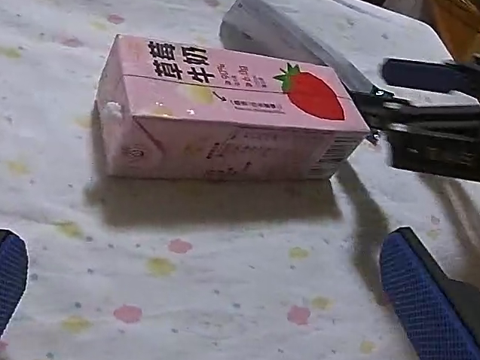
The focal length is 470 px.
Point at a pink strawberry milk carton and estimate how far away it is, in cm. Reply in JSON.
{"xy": [183, 111], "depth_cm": 17.5}
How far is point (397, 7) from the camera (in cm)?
183.1
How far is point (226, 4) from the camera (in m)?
0.308
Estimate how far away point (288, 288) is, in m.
0.179
